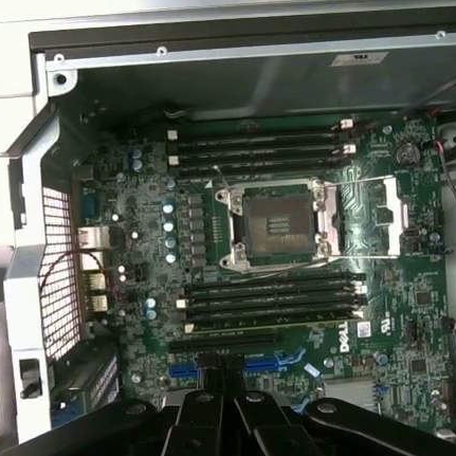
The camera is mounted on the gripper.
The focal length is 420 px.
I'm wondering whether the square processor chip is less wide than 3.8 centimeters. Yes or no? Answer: No.
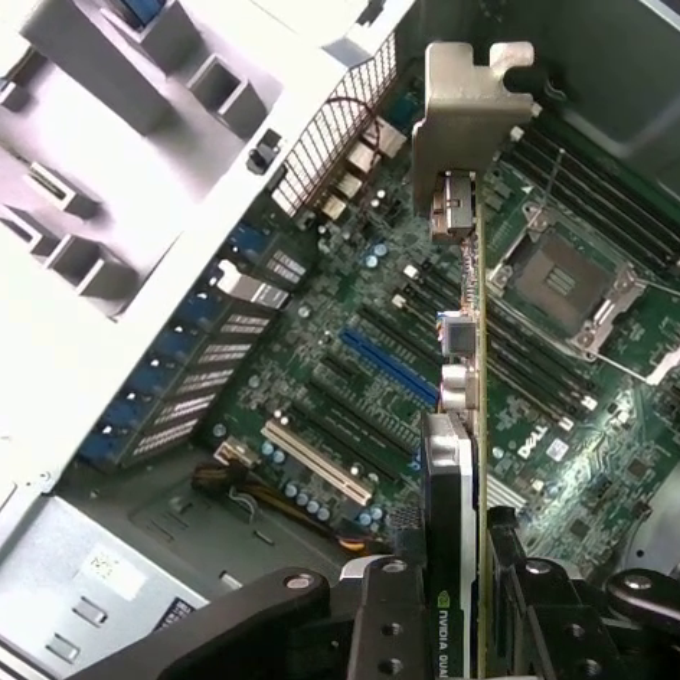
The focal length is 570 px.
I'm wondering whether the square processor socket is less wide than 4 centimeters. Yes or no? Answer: No.
